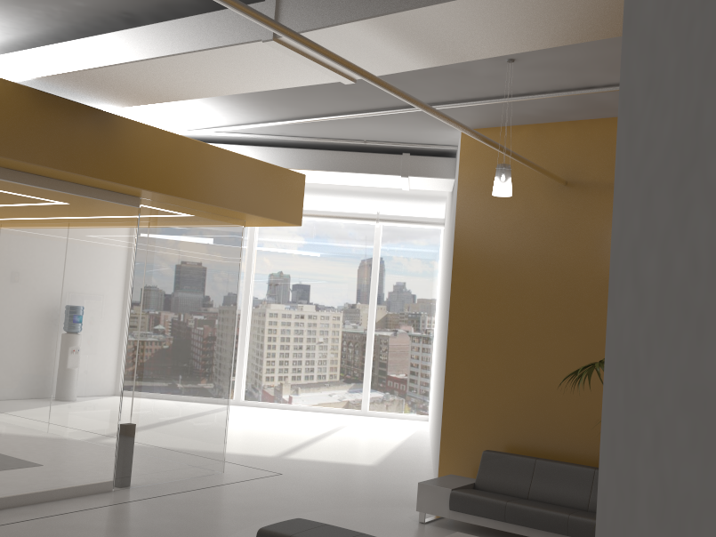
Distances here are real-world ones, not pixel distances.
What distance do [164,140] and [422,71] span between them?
296cm

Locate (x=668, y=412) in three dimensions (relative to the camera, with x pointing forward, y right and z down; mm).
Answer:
(1068, 422, 197)

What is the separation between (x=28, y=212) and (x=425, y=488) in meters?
4.92

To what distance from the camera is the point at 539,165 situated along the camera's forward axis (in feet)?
26.8

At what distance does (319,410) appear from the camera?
17543mm

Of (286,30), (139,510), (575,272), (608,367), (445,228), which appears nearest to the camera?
(608,367)

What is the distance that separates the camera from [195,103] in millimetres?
9387

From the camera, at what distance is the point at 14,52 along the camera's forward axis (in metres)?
7.44

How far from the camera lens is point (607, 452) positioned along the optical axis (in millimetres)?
1381

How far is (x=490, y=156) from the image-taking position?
30.8ft

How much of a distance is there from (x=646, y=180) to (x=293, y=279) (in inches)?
658

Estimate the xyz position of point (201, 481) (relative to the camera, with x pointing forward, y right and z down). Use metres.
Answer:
(9.58, -1.90, 2.58)

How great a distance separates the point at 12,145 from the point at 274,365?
11.2 meters

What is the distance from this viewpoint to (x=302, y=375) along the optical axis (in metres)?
17.7

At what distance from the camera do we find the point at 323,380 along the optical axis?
1762cm

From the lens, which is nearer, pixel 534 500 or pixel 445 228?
pixel 534 500

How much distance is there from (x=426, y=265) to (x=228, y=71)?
456 inches

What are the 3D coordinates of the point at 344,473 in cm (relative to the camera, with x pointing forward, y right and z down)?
(1073, -18, 279)

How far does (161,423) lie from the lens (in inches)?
366

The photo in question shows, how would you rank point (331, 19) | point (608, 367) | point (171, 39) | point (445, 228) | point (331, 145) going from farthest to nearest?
1. point (445, 228)
2. point (331, 145)
3. point (171, 39)
4. point (331, 19)
5. point (608, 367)

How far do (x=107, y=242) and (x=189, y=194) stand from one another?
1.04 m

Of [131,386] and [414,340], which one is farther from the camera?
[414,340]

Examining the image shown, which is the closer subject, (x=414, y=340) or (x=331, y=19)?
(x=331, y=19)
